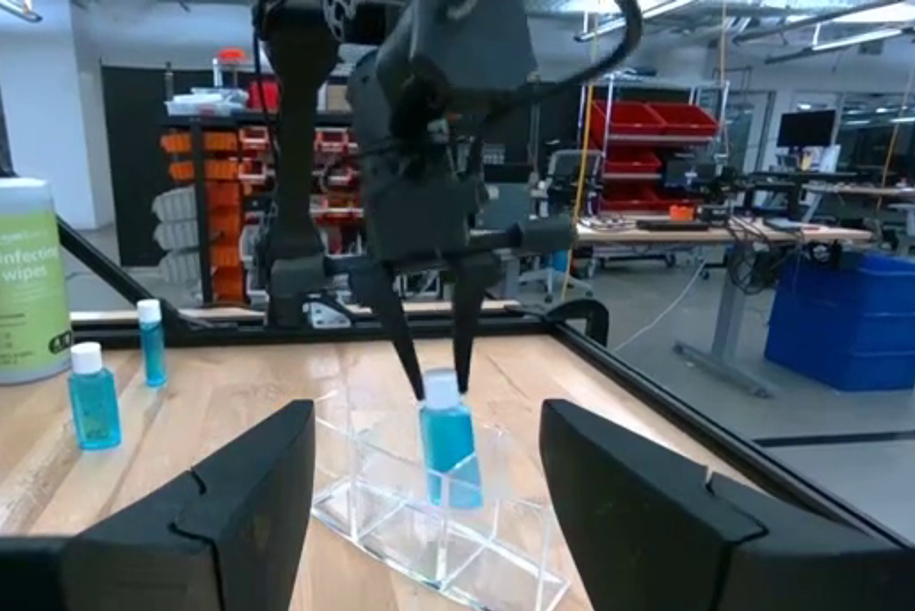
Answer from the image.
hand lateral shift for the white cap seen at (88, 364) = Left 247 millimetres
camera depth of the white cap seen at (88, 364) = 474 millimetres
